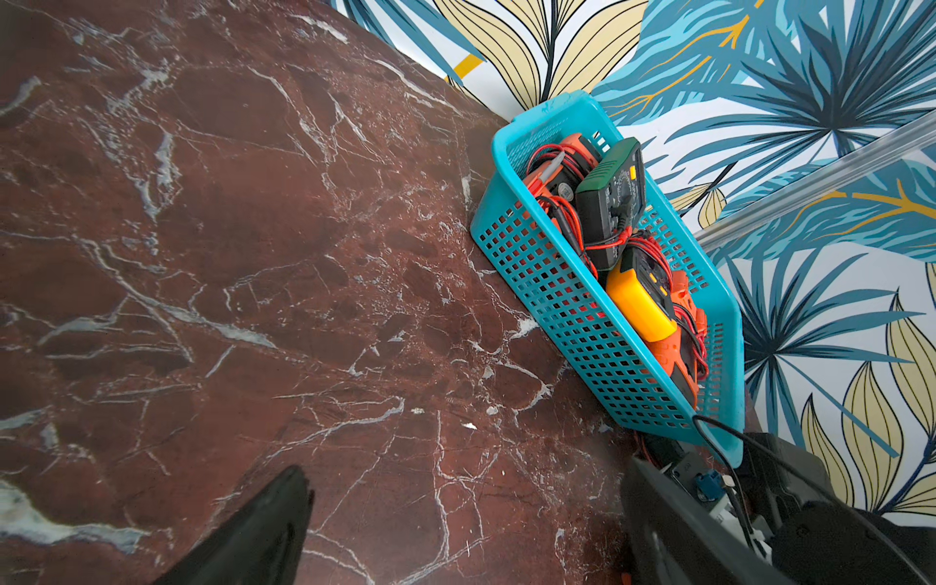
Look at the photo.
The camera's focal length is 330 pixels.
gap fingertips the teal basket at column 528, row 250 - 233 millimetres.
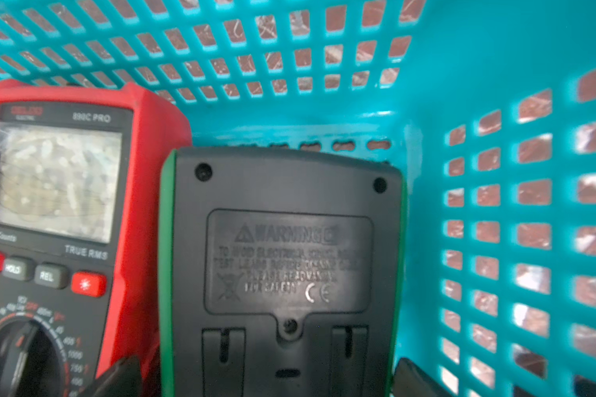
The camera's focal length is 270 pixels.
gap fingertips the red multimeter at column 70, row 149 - 104 millimetres.
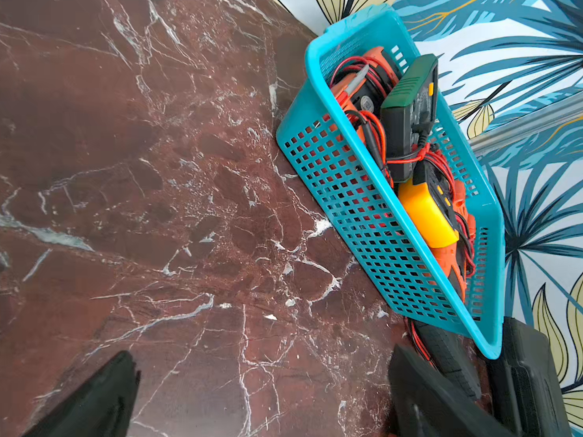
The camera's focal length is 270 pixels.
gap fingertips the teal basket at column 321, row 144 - 208 millimetres.
